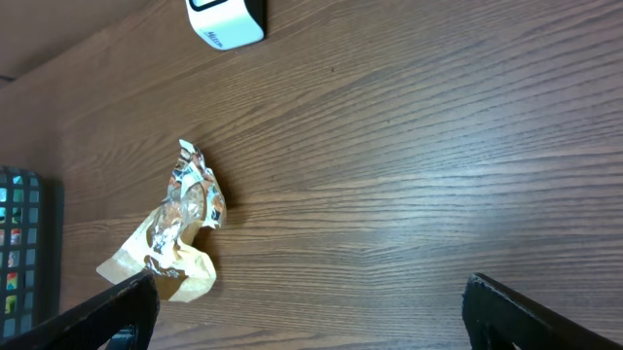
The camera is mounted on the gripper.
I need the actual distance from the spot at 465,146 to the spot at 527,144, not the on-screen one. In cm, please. Looks like 5.0cm.
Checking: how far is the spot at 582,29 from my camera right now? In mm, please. I'd estimate 272mm.
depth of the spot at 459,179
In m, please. 0.303m or so.
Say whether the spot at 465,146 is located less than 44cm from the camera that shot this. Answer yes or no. yes
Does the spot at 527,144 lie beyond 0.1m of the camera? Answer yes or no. yes
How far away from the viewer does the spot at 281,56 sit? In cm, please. Somewhere near 41.5cm.
